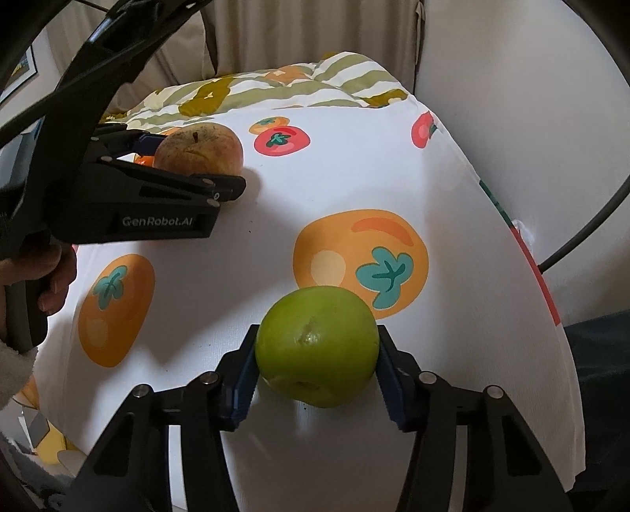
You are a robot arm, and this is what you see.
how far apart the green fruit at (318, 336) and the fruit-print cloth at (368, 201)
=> 12.8 cm
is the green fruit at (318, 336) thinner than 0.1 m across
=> yes
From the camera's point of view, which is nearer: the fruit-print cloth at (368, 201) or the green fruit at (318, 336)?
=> the green fruit
